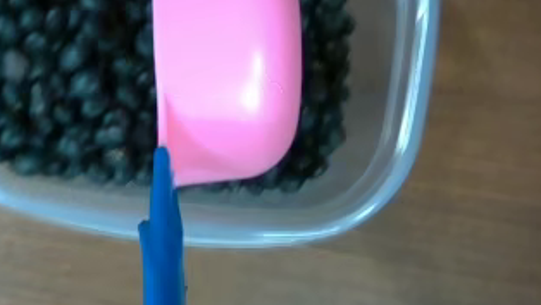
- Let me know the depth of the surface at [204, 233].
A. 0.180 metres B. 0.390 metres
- A
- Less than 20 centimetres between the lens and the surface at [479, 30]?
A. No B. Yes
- A
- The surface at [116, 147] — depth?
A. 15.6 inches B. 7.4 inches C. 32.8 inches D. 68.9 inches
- B
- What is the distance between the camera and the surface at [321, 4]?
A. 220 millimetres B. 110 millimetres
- A
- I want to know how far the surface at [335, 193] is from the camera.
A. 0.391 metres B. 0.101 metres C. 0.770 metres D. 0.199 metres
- D
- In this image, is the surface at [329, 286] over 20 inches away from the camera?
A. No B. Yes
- A
